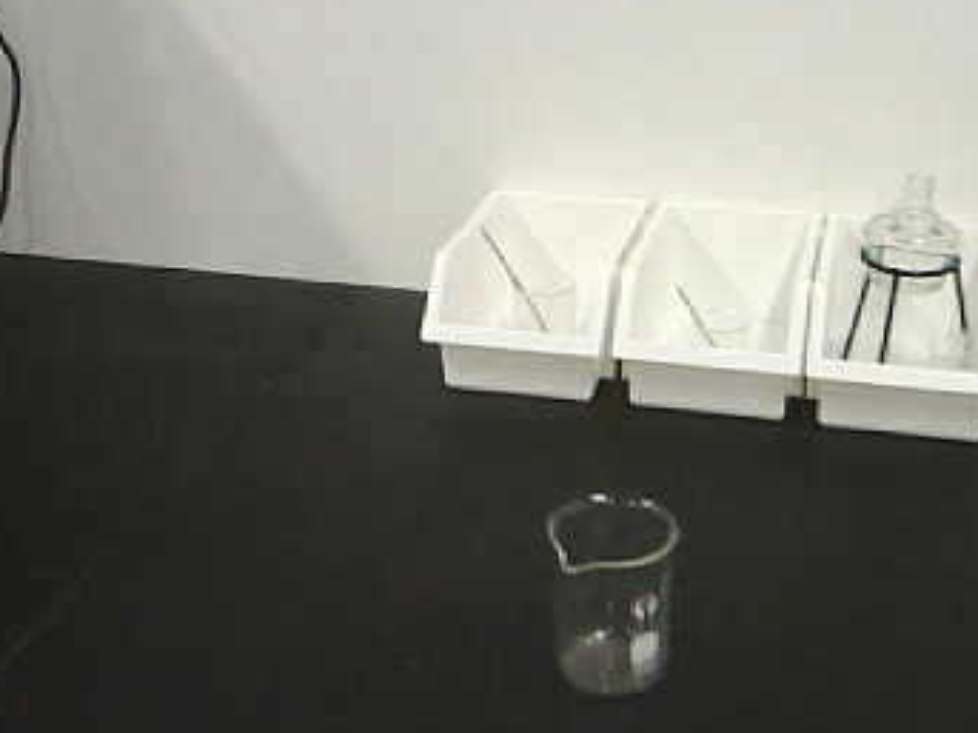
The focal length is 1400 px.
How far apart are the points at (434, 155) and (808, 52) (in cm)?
36.9
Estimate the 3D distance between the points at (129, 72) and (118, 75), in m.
0.01
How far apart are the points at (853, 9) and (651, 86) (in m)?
0.19
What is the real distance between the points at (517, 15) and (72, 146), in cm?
50.0
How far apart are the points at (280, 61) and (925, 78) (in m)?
0.60
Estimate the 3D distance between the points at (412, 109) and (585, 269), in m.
0.22
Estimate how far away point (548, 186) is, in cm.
134.0
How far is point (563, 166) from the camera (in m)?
1.33
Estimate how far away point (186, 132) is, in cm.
139.9
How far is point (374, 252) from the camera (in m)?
1.40
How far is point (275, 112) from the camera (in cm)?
136.6
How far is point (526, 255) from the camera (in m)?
1.35
